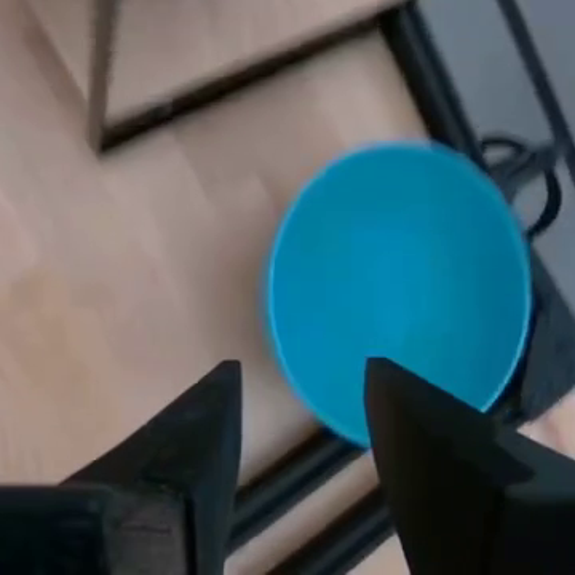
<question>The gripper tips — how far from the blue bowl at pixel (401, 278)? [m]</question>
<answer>0.201 metres</answer>
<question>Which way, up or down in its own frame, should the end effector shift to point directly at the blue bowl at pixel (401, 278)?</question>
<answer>down</answer>
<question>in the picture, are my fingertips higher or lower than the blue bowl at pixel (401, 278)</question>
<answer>lower</answer>
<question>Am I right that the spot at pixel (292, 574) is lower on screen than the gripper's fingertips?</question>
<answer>yes</answer>
